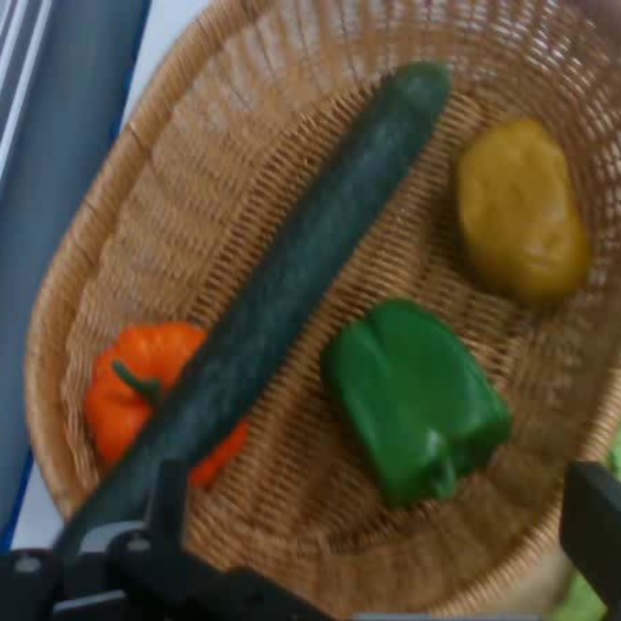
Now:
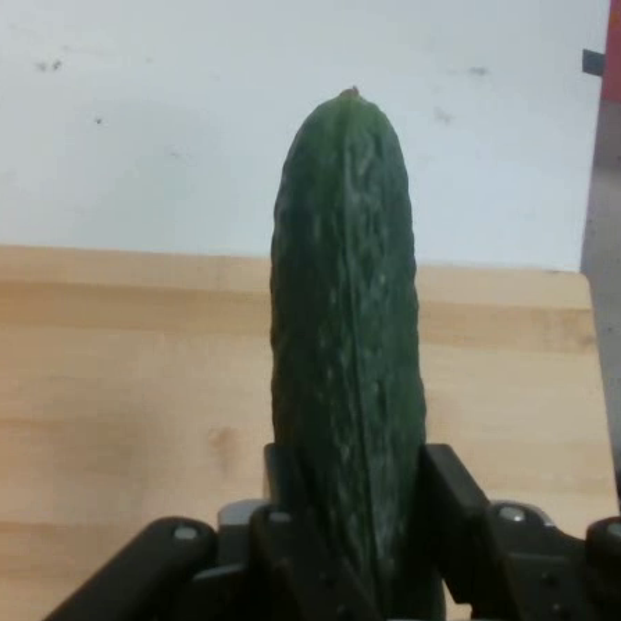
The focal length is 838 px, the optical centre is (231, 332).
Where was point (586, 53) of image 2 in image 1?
out of view
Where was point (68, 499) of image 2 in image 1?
out of view
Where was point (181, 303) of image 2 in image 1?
out of view
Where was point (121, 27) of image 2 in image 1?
out of view
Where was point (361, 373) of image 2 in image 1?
out of view
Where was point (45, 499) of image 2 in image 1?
out of view
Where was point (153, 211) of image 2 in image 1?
out of view
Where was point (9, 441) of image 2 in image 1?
out of view
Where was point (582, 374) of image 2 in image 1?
out of view
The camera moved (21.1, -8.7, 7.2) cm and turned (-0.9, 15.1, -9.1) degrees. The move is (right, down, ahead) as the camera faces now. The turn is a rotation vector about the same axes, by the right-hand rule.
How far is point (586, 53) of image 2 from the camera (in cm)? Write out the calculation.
Same point in image 1: out of view, so can't triangulate
Depth by eye: about 49.0 cm
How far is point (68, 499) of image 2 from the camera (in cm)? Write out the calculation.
Same point in image 1: out of view, so can't triangulate
Depth by eye: about 37.7 cm
